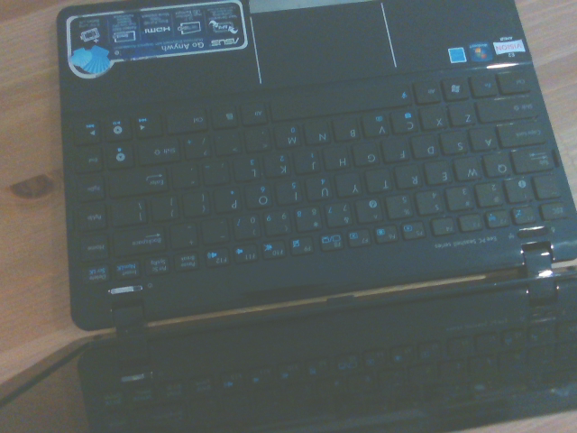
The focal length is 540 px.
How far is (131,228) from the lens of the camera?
31.0cm

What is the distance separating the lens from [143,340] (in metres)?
0.293

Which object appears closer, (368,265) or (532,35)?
(368,265)

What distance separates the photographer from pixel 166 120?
1.070ft

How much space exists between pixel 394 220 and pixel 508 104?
0.105 metres

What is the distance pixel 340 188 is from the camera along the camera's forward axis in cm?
32.0

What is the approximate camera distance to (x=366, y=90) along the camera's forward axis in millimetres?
336

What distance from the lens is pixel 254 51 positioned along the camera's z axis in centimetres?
34.0

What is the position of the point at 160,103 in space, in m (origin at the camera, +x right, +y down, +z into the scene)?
(-0.076, -0.072, 0.329)

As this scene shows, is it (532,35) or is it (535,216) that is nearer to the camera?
(535,216)

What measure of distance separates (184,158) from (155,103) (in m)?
0.039

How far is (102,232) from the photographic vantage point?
30.9cm

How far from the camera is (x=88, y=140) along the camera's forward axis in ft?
1.055

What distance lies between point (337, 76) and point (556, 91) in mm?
150

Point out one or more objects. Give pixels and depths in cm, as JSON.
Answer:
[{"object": "stickers", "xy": [153, 35], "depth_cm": 34.0}]

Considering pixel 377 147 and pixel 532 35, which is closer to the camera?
pixel 377 147

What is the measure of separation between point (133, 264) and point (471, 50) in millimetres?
246

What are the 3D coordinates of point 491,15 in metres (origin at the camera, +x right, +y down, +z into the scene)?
(0.133, -0.134, 0.355)
